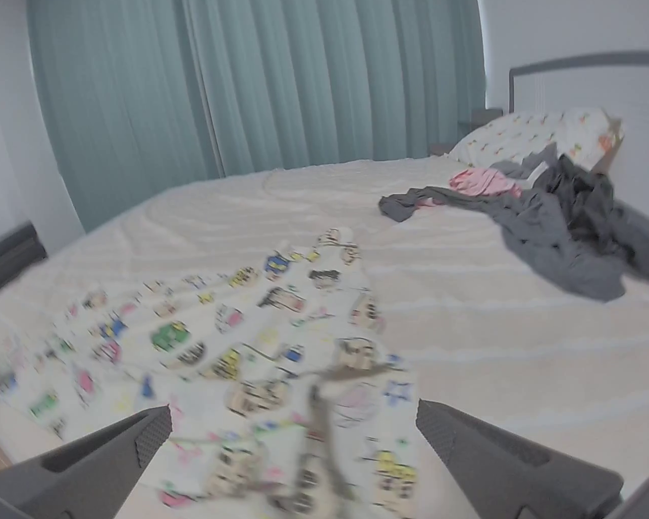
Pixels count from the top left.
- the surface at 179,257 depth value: 49.8 cm
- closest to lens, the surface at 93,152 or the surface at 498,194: The surface at 498,194
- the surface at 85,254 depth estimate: 63.3 cm
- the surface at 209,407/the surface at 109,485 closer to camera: The surface at 109,485
